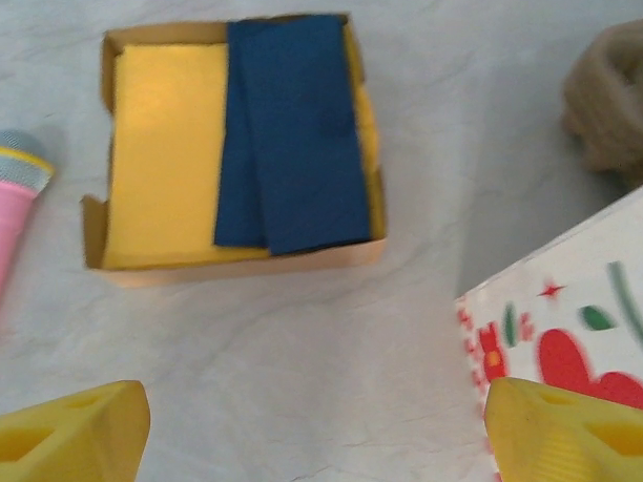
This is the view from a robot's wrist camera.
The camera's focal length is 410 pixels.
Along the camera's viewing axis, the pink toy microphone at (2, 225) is 30.8 centimetres out.
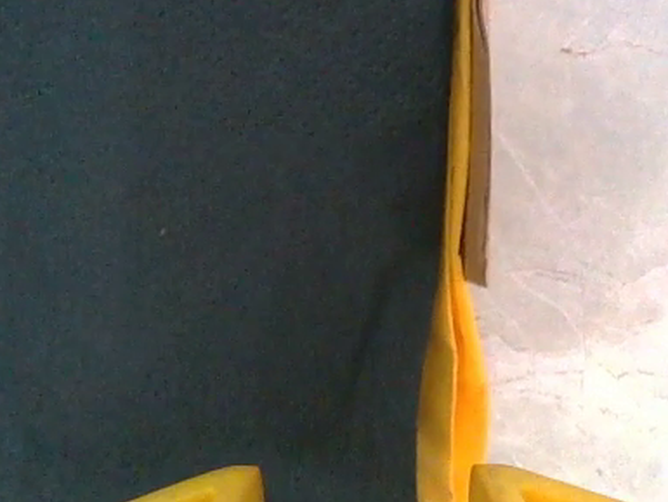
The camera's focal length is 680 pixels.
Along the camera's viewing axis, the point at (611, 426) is 13.9 centimetres out.
